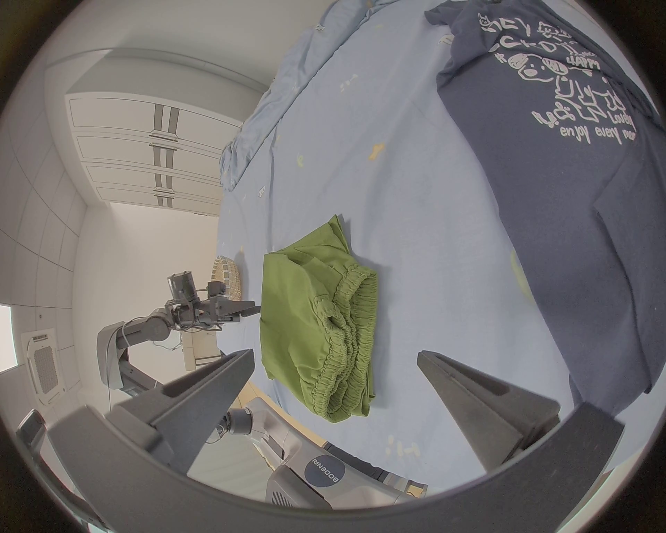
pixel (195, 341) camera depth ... 254.9 cm.
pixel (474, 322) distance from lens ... 12.9 cm.
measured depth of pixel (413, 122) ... 17.6 cm.
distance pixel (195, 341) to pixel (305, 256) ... 353.7 cm.
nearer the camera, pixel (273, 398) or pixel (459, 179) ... Pixel (459, 179).
